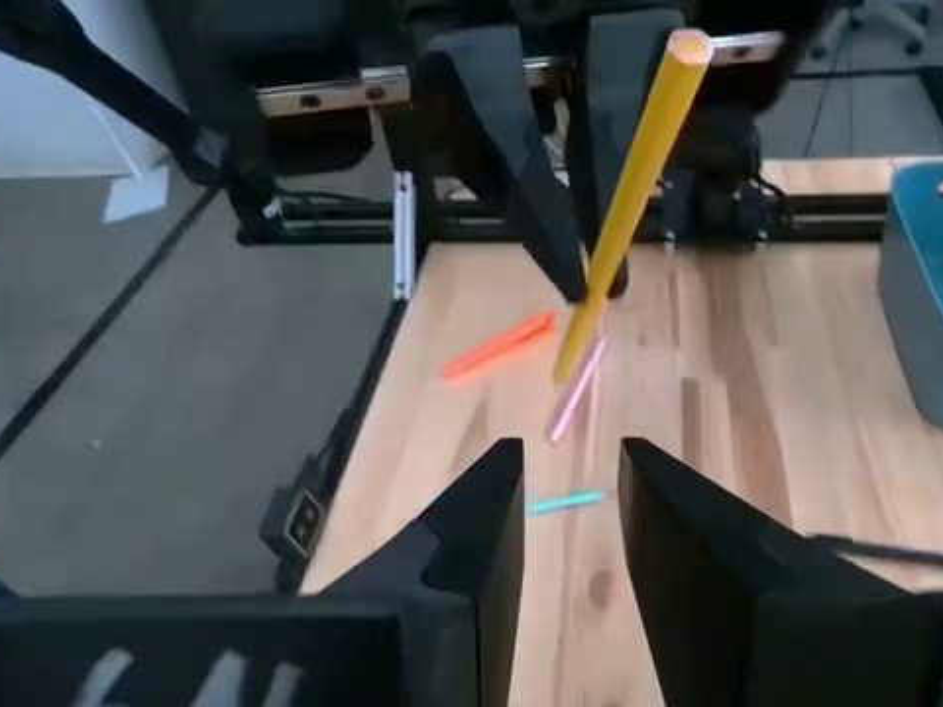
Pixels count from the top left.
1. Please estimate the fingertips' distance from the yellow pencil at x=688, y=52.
2.6 inches
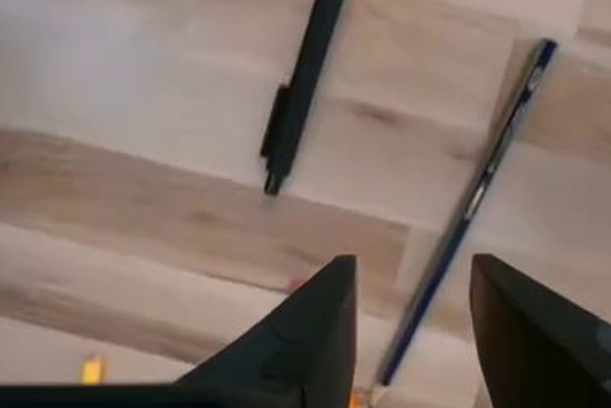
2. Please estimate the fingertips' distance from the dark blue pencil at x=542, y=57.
4.9 inches
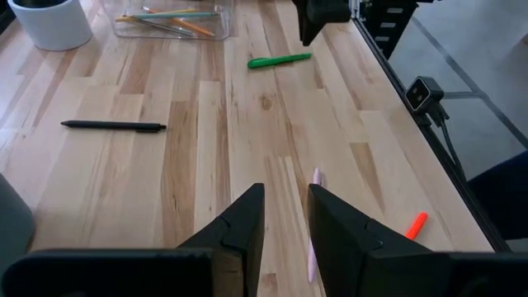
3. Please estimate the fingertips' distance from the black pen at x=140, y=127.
13.5 inches
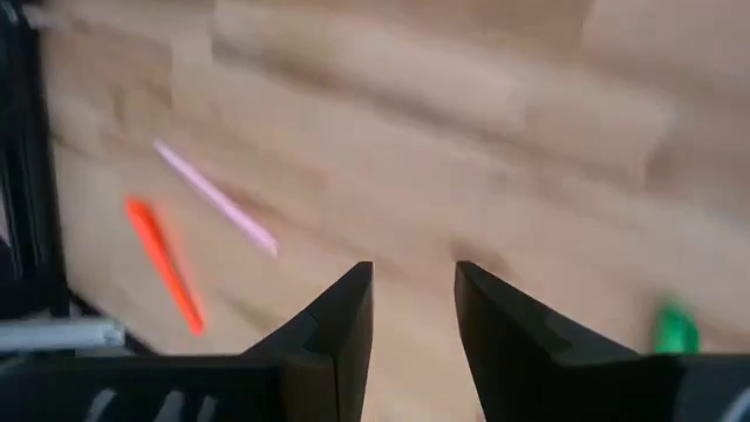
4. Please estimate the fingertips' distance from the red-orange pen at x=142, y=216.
12.8 inches
